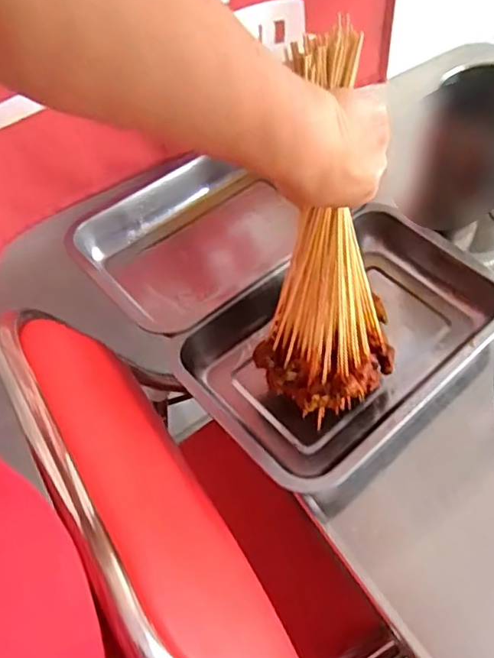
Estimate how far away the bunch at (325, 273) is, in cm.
46.5
